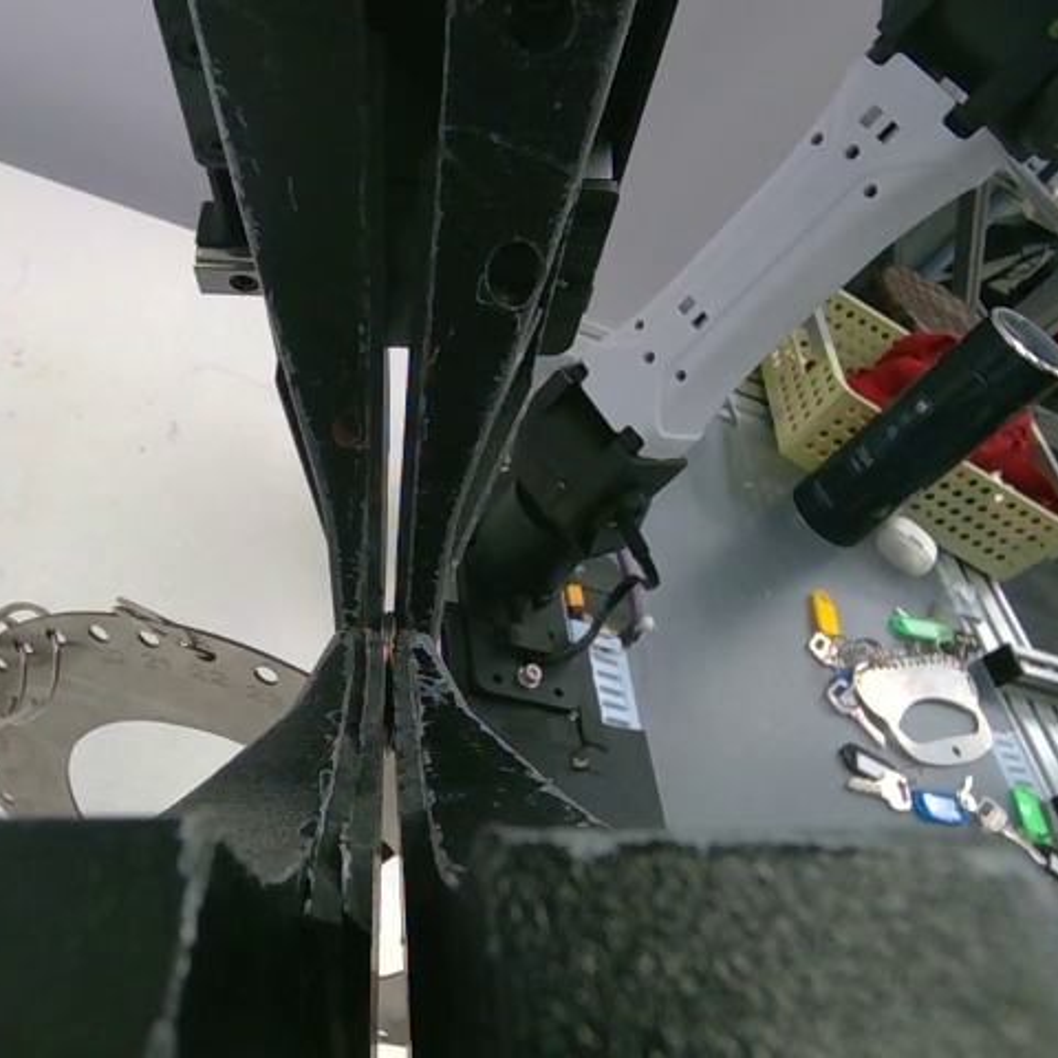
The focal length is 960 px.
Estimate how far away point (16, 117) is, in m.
0.637
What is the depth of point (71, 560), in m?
0.471
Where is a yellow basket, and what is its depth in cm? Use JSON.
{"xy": [995, 527], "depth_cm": 84.4}
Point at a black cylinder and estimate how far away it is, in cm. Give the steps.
Location: (1001, 369)
Edge pixels: (901, 396), (956, 465)
Size in the image = sqrt((956 - 901)^2 + (465 - 396)^2) = 88 px
True size: about 6.6 cm
Distance = focal length * true size / size in the image = 960 * 6.6 / 88 = 72.0 cm
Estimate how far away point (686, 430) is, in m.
0.495
